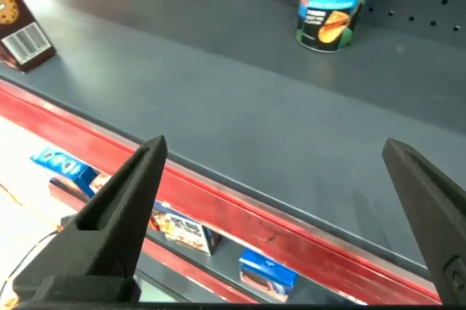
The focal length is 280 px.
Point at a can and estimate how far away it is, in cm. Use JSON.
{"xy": [328, 16], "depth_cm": 31.4}
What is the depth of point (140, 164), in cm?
10.2
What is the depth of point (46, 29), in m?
0.358
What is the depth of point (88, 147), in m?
0.287
